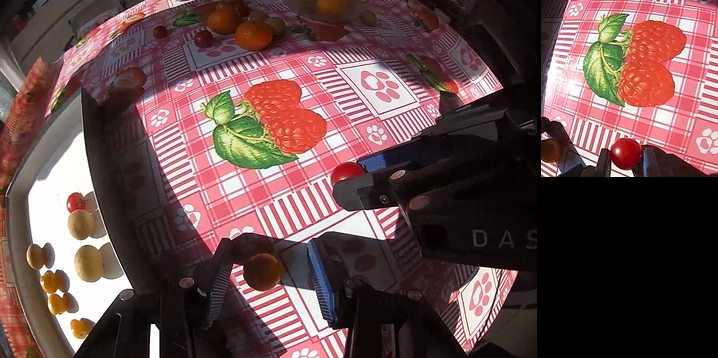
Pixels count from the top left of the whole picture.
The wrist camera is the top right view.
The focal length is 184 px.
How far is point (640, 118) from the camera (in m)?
0.139
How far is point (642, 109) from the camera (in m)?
0.139
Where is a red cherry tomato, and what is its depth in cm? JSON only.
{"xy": [626, 153], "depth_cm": 11.5}
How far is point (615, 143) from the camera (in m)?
0.122
